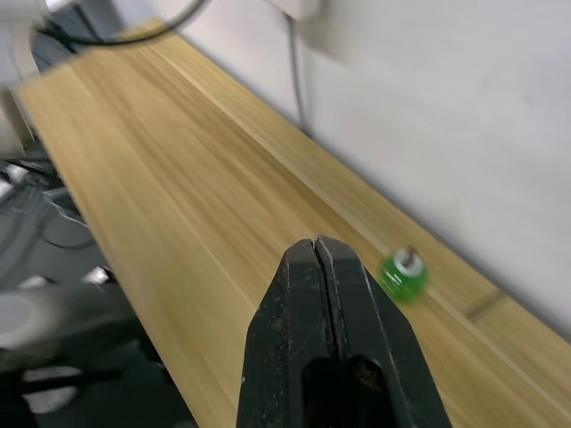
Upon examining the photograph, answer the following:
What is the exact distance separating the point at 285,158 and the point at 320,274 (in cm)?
34.0

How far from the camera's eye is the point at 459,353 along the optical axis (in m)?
0.279

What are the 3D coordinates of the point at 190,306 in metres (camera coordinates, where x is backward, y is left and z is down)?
(-0.322, 0.091, 0.087)

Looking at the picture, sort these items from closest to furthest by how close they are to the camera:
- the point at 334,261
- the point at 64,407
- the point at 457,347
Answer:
the point at 334,261, the point at 457,347, the point at 64,407

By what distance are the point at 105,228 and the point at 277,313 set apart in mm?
363

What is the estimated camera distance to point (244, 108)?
45.6 centimetres

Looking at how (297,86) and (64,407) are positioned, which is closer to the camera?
(297,86)

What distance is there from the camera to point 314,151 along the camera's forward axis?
408 mm

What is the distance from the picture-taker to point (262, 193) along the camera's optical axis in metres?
0.384

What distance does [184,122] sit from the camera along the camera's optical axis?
44.9 cm

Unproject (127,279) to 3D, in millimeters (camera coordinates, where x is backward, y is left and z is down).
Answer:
(-341, 159, 67)

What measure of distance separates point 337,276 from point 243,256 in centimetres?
28.1

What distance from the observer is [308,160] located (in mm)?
402

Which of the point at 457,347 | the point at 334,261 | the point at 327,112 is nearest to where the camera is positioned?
the point at 334,261

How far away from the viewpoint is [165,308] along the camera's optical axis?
32.2cm

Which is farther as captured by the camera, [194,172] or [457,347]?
[194,172]

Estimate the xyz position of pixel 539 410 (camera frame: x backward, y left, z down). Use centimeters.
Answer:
(-25.5, -18.5, 14.7)

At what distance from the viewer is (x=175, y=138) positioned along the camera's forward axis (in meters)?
0.435

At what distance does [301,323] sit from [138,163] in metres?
0.407

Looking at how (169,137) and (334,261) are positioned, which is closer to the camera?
(334,261)

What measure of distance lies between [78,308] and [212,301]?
0.681 ft

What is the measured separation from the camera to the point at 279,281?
76 mm

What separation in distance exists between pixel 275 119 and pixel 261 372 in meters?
0.408
